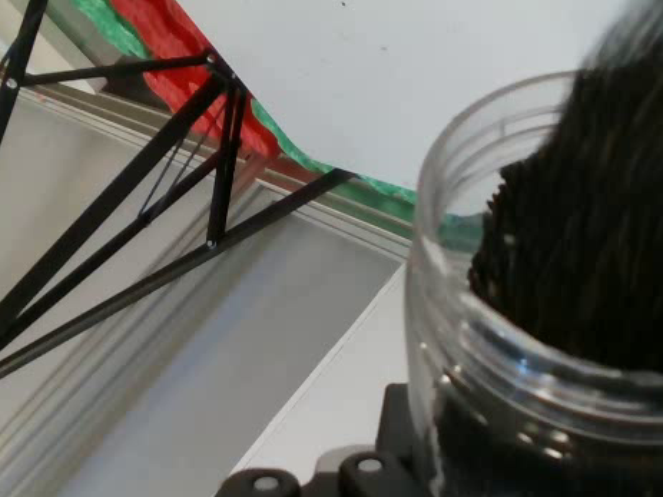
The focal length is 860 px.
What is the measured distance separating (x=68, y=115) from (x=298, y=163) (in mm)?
804

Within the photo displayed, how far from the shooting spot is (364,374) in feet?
2.89

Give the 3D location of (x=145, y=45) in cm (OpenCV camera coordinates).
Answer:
(-22.6, -24.8, 108.7)

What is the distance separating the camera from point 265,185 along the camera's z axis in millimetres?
1121

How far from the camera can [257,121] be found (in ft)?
3.45

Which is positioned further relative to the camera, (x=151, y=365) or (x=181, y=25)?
(x=151, y=365)

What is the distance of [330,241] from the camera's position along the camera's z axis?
1.06 m

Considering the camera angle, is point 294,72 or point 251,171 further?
point 251,171

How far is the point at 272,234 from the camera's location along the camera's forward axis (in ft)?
3.74

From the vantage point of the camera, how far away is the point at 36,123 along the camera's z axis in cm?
180.3

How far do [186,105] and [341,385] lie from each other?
33.2cm

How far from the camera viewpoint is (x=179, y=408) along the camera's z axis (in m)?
1.01

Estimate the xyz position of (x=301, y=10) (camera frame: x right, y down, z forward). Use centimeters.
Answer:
(-1.9, -15.7, 57.9)

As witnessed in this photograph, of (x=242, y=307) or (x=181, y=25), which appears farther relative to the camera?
(x=242, y=307)

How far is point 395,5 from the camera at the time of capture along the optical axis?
1.597 feet

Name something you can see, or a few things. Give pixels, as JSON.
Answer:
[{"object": "jar", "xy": [607, 388]}]

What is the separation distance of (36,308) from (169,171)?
416 mm

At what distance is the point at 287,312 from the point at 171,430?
18.6 cm
